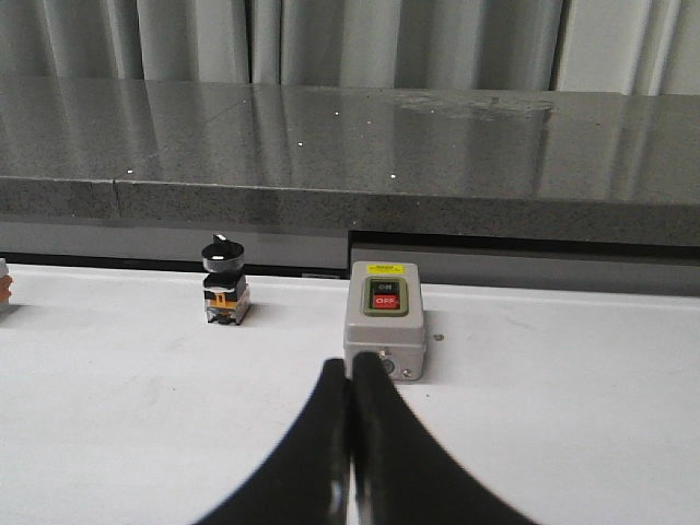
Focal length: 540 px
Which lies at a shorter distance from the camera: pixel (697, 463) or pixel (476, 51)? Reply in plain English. Pretty sure it's pixel (697, 463).
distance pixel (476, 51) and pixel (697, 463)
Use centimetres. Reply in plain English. That's roughly 87.9 cm.
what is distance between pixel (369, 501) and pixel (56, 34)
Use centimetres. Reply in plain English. Best guess: 126.7 cm.
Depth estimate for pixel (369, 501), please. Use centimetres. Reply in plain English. Pixel (369, 501) sits about 7.7 cm away.
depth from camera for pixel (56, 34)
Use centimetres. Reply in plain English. The camera is 109.6 cm from pixel (56, 34).
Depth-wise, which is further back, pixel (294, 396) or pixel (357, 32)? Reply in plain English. Pixel (357, 32) is further away.
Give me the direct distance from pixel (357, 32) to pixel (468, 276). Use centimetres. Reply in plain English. It comes to 72.2 cm.
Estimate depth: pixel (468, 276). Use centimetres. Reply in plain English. Depth: 53.4 cm.
